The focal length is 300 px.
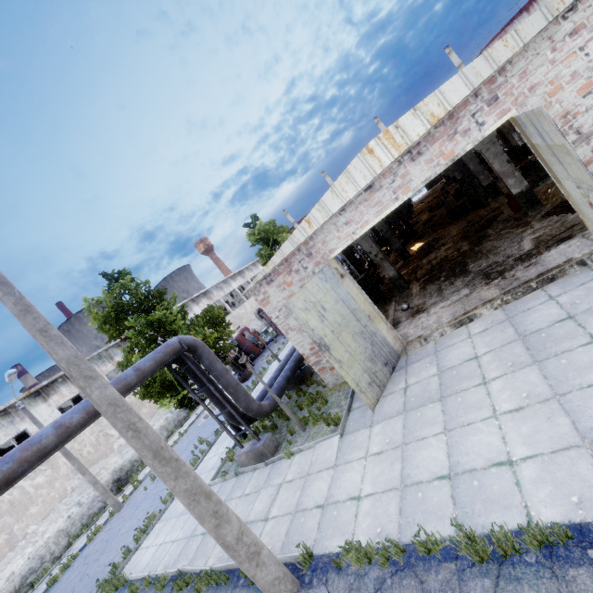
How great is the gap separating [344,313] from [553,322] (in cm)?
484

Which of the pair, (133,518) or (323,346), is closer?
(323,346)

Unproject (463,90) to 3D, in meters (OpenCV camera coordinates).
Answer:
(3.84, -4.74, 6.81)

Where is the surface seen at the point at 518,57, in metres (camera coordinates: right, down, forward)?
(4.86, -5.22, 6.49)

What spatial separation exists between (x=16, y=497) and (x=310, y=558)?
23.4 m

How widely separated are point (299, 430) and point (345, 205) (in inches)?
306

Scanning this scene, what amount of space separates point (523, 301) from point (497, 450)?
454 centimetres

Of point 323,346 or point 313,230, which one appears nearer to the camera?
point 323,346

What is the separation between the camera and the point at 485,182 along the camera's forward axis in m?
16.9

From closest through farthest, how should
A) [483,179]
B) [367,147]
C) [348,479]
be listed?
[348,479] < [367,147] < [483,179]

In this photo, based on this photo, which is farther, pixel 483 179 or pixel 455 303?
pixel 483 179

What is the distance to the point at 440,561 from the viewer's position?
4211 millimetres

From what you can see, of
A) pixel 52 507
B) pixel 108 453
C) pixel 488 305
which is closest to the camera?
pixel 488 305

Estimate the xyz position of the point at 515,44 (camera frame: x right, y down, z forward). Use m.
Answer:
(4.62, -5.31, 6.25)

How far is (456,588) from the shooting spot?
3.83m

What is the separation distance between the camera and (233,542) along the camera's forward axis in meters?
5.08

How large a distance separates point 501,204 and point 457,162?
26.7 feet

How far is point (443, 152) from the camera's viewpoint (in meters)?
7.59

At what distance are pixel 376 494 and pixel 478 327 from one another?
5146 mm

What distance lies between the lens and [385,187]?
8.35 metres

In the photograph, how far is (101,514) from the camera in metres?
20.5

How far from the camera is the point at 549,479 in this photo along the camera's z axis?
13.5 ft

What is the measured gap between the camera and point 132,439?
16.1 feet
